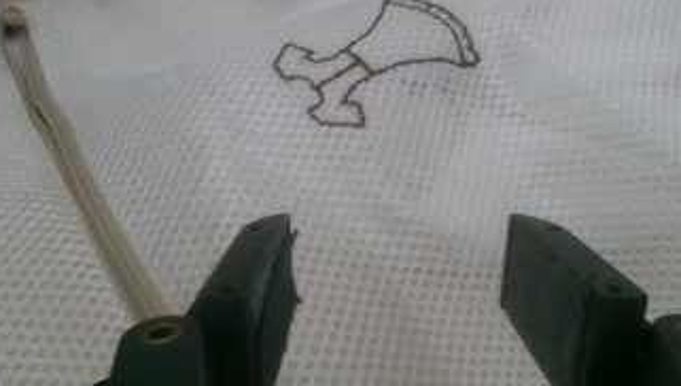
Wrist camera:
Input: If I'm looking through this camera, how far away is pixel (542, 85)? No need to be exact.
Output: 0.22 metres from the camera.
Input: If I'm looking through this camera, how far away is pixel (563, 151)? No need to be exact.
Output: 0.20 metres from the camera.
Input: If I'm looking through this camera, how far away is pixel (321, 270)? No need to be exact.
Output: 0.17 metres from the camera.
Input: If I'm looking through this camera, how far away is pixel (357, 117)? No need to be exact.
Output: 0.21 metres from the camera.
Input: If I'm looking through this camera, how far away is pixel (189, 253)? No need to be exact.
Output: 0.17 metres from the camera.
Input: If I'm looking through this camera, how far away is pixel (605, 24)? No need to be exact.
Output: 0.24 metres from the camera.
